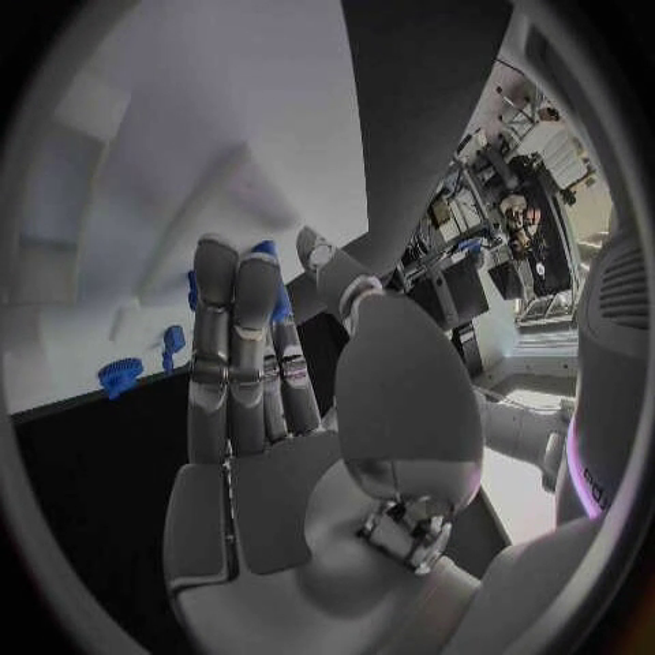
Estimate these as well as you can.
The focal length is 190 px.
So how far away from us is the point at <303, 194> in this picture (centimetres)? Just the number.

10.2

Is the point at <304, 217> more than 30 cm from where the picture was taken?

no

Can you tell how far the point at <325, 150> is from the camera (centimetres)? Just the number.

8.0

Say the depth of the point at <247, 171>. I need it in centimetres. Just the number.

6.9

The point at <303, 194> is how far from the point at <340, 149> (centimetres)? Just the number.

3.2

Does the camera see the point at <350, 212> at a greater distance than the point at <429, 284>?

no

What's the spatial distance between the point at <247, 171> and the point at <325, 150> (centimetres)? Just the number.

4.2

